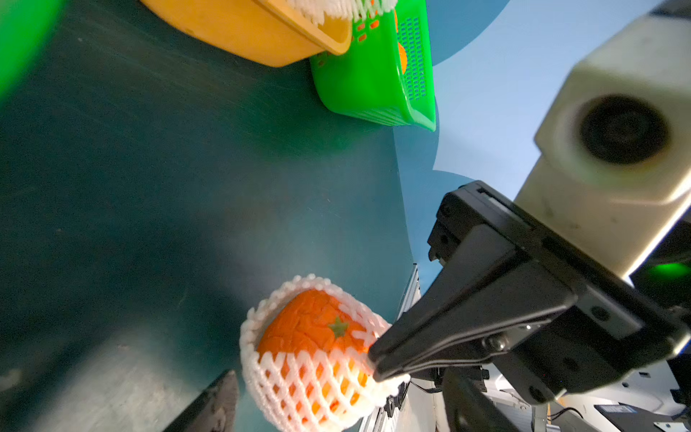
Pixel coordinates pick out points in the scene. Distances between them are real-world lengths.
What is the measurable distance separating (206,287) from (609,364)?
0.652 feet

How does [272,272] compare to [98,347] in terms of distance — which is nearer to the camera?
[98,347]

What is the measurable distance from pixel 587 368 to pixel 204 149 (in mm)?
223

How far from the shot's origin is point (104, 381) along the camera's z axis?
0.322 ft

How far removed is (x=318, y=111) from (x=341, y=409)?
252 mm

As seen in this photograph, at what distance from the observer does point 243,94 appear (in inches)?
6.79

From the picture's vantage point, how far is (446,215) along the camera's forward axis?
0.496 ft

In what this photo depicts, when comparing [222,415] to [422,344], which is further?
[422,344]

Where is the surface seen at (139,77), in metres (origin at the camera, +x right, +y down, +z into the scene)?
(-0.097, -0.068, 0.116)

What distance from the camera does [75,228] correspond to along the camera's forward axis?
0.308 feet

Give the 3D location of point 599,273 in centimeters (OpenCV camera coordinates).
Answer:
(11.3, 1.8, 10.6)

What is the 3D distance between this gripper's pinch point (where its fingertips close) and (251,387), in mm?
51

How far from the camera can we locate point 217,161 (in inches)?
5.94

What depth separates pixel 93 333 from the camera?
96 mm

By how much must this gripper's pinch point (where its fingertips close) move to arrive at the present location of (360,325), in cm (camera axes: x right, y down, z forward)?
(0.9, -0.4, 2.8)

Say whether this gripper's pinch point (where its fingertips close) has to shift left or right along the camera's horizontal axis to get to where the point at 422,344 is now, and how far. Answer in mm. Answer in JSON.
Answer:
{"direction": "right", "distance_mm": 36}

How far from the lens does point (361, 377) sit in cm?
11.4

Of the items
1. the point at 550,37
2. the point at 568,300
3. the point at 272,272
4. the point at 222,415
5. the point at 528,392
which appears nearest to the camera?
the point at 222,415

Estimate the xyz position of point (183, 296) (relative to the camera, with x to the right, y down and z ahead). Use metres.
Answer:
(-0.084, 0.033, 0.127)

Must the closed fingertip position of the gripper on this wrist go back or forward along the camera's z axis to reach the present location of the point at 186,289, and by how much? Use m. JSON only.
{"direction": "forward", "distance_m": 0.034}

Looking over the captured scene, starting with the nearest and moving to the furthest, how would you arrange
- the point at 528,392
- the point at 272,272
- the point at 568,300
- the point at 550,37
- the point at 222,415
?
the point at 222,415
the point at 568,300
the point at 528,392
the point at 272,272
the point at 550,37

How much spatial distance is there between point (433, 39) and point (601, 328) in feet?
1.980

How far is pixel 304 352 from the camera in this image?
0.370ft

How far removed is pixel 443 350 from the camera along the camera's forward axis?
118mm

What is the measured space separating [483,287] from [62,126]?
0.607ft

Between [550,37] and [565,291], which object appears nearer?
[565,291]

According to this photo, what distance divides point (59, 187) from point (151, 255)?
39 mm
